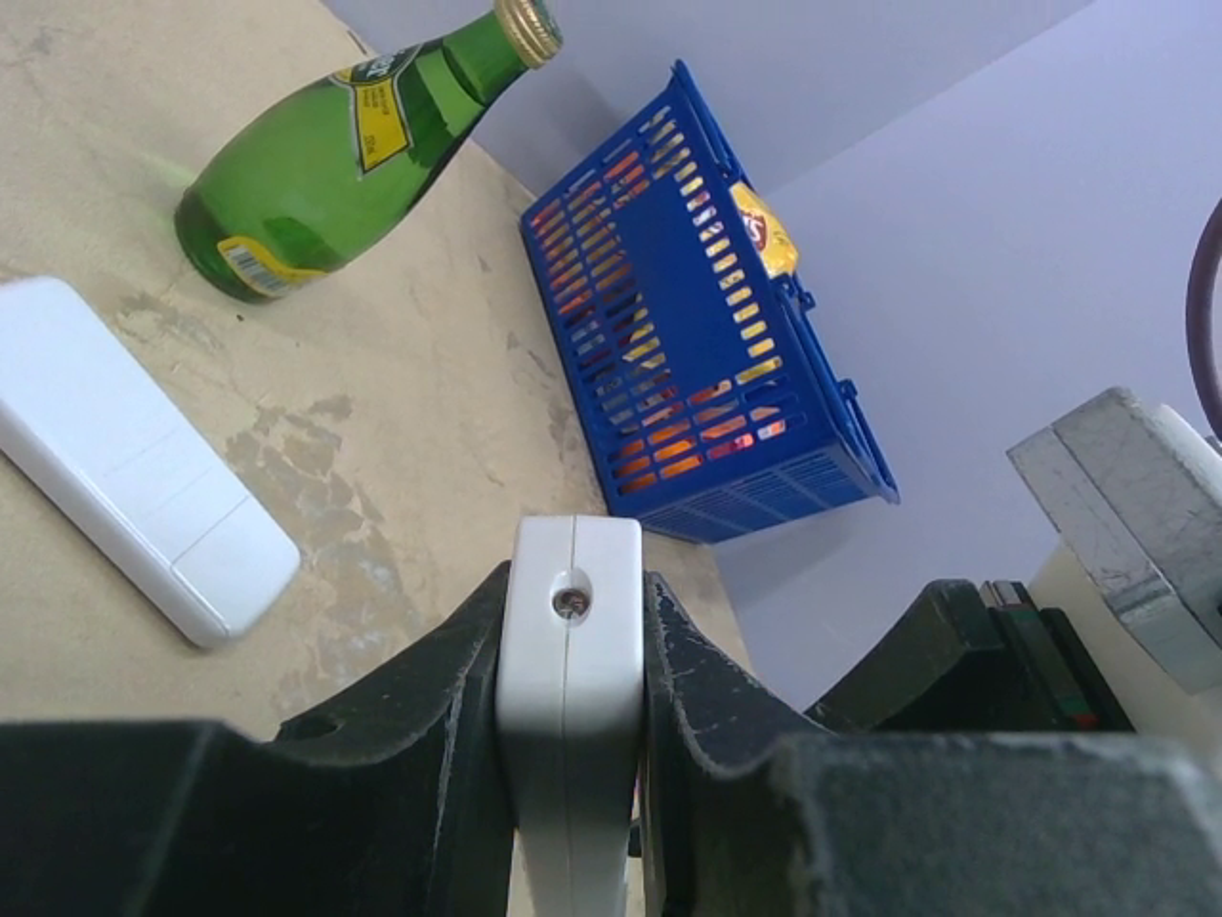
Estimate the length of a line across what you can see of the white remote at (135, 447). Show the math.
Physical span ≈ 5.1 cm
Edge pixels: (64, 510), (177, 411)
Span in the image = √((177 - 64)² + (510 - 411)²) = 150 px
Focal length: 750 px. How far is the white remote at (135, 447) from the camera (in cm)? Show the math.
Distance from the camera = focal length × physical span / span in the image = 750 × 5.1 / 150 = 25.5 cm
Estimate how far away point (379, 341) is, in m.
0.435
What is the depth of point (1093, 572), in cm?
11.7
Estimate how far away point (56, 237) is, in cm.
27.6
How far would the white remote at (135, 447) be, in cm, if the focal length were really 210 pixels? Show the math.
Distance from the camera = focal length × physical span / span in the image = 210 × 5.1 / 150 = 7.1 cm
